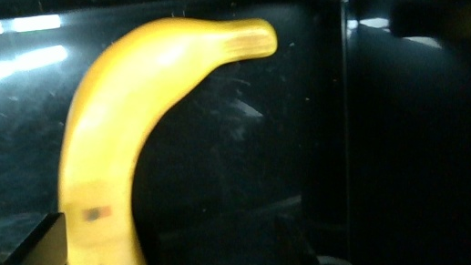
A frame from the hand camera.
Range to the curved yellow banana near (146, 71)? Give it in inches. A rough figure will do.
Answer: Close to 6 inches.
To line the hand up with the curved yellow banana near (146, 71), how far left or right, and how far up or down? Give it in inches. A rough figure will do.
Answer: Move 0 inches to the left and 3 inches up.
